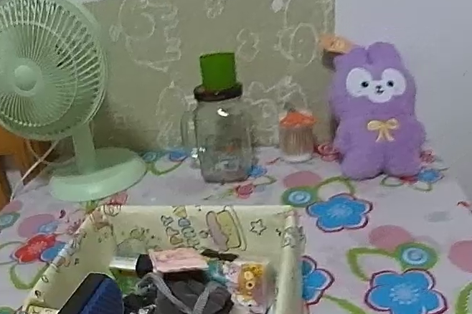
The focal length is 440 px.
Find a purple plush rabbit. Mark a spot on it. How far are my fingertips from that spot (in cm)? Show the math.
Where the fingertips would meet: pixel (302, 276), depth ≈ 12.9 cm
Purple plush rabbit: pixel (379, 133), depth ≈ 62.7 cm
Ahead = object depth - fingertip depth = 62.7 - 12.9 = 49.8 cm
Right of the fingertips ≈ 11.5 cm
Down from the fingertips ≈ -6.6 cm
Distance = sqrt(ahead^2 + right^2 + down^2) = sqrt(49.8^2 + 11.5^2 + (-6.6)^2) = 51.5 cm
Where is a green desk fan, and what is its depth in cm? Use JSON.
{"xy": [36, 46], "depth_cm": 48.5}
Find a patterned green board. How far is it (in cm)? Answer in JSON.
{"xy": [156, 36], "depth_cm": 71.0}
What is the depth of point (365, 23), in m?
0.705
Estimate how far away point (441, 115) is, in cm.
76.7
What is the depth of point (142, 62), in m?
0.726
